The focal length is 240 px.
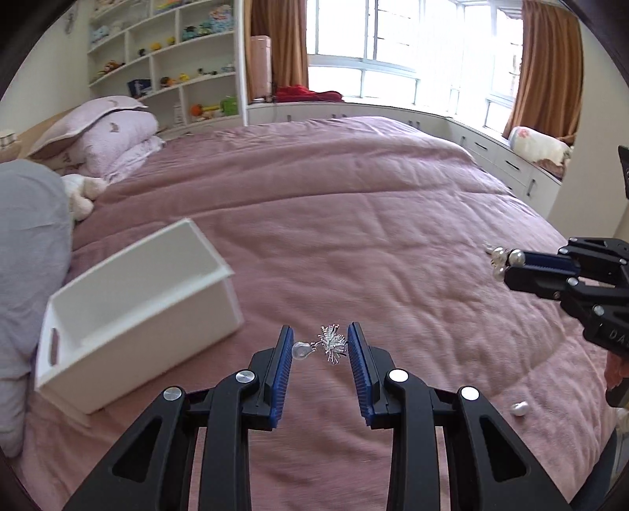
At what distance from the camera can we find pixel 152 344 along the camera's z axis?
20.7 centimetres

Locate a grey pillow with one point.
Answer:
(28,244)

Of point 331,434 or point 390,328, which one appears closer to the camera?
point 331,434

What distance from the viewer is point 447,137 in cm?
177.8

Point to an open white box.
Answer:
(138, 311)

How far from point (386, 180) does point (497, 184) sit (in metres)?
0.489

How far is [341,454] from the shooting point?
0.575 feet

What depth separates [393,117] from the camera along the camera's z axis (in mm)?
1695

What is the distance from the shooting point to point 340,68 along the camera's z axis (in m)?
1.787

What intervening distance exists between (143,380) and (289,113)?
6.204 ft

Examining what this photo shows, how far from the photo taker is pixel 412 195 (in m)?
0.528

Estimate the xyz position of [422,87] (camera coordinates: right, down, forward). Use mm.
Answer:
(1233, -2138, 1991)

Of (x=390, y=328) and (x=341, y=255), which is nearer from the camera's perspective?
(x=390, y=328)

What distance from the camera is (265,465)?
16.7 cm

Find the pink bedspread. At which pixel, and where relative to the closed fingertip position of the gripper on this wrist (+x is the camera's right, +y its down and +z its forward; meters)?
[354, 220], offset (0.071, -0.130, 0.314)

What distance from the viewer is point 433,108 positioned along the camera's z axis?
214.2 cm

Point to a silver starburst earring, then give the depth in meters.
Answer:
(332,347), 0.118 meters

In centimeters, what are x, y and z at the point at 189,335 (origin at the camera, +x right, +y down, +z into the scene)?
(-14.4, 7.2, 23.9)

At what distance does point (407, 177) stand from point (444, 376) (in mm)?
524

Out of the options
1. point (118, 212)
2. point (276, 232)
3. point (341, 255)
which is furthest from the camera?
point (118, 212)

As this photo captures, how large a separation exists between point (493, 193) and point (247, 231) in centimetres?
74.2
